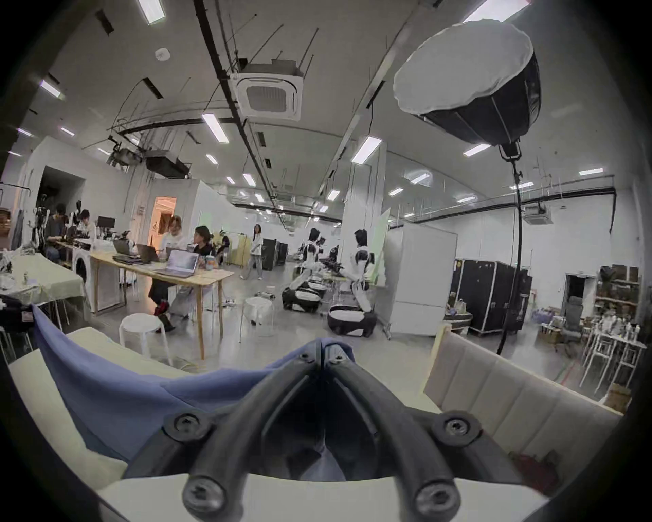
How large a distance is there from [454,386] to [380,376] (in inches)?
48.22

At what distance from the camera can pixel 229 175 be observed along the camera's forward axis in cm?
745.0

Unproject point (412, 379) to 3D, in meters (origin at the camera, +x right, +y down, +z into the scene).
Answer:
(0.864, 1.192, 1.589)

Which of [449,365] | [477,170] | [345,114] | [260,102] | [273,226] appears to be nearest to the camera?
[449,365]

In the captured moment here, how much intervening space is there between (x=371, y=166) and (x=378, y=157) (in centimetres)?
42.2

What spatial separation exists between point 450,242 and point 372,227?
10.007 ft

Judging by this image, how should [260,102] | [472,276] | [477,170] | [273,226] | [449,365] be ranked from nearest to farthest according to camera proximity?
1. [449,365]
2. [260,102]
3. [472,276]
4. [477,170]
5. [273,226]

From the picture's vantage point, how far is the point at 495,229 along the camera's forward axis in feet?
15.127

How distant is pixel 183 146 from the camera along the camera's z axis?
531.5 cm

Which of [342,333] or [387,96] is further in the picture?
[387,96]

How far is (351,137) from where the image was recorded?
5.255 metres

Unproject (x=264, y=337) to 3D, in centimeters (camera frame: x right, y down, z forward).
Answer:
(-75.8, 92.5, 216.1)

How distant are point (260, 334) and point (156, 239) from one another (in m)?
6.467

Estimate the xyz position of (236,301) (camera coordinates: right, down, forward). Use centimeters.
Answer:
(-163.4, 74.2, 324.3)

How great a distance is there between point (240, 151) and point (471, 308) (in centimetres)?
868.4

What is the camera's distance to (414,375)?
1664 mm

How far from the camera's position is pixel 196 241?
197.5 centimetres

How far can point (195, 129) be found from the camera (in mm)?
4828

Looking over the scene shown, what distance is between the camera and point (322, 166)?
7.109 meters

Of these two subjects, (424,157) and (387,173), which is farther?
(387,173)

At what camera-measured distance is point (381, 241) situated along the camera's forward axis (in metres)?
3.264

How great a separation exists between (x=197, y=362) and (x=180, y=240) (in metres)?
1.614

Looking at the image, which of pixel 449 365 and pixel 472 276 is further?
pixel 472 276
